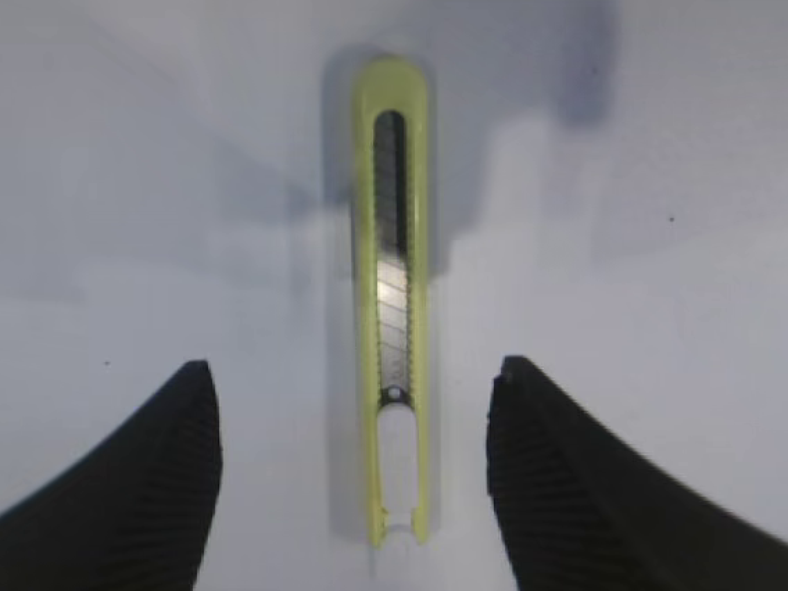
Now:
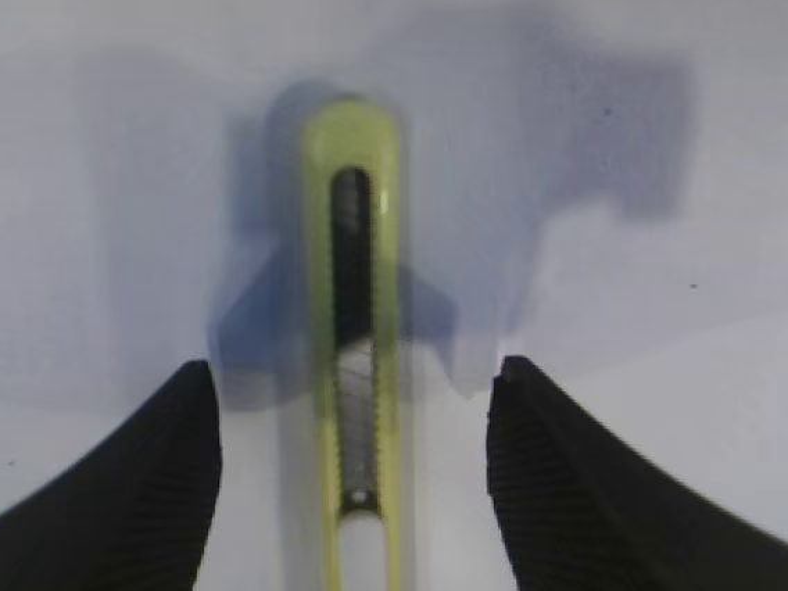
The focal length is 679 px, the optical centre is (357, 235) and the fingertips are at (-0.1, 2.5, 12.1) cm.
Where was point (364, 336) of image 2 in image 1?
[399, 254]
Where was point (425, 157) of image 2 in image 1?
[449, 105]
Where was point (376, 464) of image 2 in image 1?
[408, 364]
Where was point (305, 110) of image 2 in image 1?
[353, 68]
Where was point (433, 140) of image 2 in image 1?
[456, 91]
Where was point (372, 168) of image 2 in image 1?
[406, 112]
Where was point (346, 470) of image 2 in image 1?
[383, 369]
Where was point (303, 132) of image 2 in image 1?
[351, 84]
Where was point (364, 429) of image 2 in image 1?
[398, 334]
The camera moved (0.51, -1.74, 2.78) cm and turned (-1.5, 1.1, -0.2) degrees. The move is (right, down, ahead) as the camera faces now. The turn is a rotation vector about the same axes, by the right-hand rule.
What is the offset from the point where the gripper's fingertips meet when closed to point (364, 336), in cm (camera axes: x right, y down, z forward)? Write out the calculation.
Match in image 1: (399, 254)
Lens distortion: small
Without the rotation = (399, 254) rotated by (1.5, -1.1, 0.2) degrees = (386, 236)
Parallax in y = 236 - 336 = -100 px
Pixels from centre = 236 - 235 = 1 px
Depth = (focal length × move down - pixels from centre × move ahead) / parallax = (679 × (-1.74) - 1 × 2.78) / (-100) = (-1181.46 - 2.78) / (-100) = -1184.24 / (-100) = 11.8 cm
Right of the camera = (x - centre x) × depth / focal length = (364 - 357) × 11.8 / 679 = 0.1 cm
Down from the camera = (y - centre y) × depth / focal length = (336 - 235) × 11.8 / 679 = 1.8 cm
Offset = (right, down, depth) - fingertips = (0.1, 1.8, 11.8) - (-0.1, 2.5, 12.1) = (0.2, -0.7, -0.3) cm
Between the fingers? yes
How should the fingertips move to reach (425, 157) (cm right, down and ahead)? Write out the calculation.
Match in image 1: (449, 105)
Lens distortion: small
Without the rotation = (449, 105) rotated by (1.5, -1.1, 0.2) degrees = (437, 87)
Parallax in y = 87 - 157 = -70 px
Pixels from centre = 87 - 235 = -148 px
Depth = (focal length × move down - pixels from centre × move ahead) / parallax = (679 × (-1.74) - (-148) × 2.78) / (-70) = (-1181.46 - (-411.44)) / (-70) = -770.02 / (-70) = 11.0 cm
Right of the camera = (x - centre x) × depth / focal length = (425 - 357) × 11.0 / 679 = 1.1 cm
Down from the camera = (y - centre y) × depth / focal length = (157 - 235) × 11.0 / 679 = -1.3 cm
Offset = (right, down, depth) - fingertips = (1.1, -1.3, 11.0) - (-0.1, 2.5, 12.1) = (1.2, -3.8, -1.1) cm
Between the fingers? no
